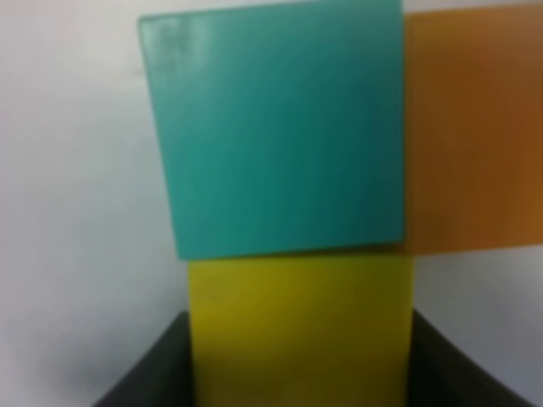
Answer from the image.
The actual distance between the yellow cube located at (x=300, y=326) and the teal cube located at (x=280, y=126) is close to 3.8 centimetres.
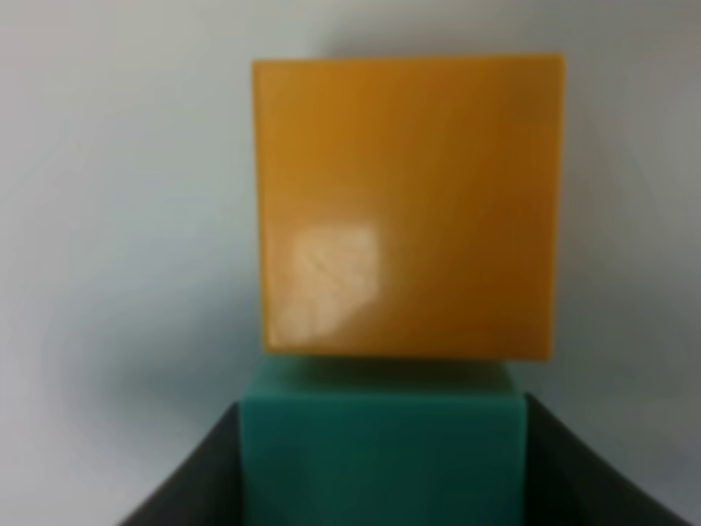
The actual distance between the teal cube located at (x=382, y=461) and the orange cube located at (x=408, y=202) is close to 4.0 centimetres.
